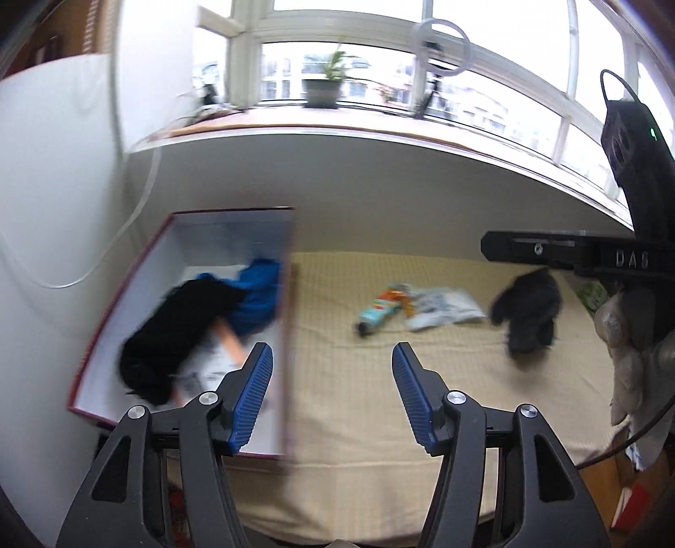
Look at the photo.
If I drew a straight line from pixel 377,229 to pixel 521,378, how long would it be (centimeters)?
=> ~31.4 cm
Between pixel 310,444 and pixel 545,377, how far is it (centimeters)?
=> ~32.0 cm
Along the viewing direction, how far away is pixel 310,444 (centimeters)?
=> ~21.0 cm
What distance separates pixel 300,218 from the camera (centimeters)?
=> ~39.7 cm
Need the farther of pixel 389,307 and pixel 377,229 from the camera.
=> pixel 377,229
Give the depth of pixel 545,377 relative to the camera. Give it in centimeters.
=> ~25.3 cm
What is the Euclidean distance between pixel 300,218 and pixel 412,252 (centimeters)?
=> ~20.0 cm
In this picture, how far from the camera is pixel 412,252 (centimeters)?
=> ~44.0 cm
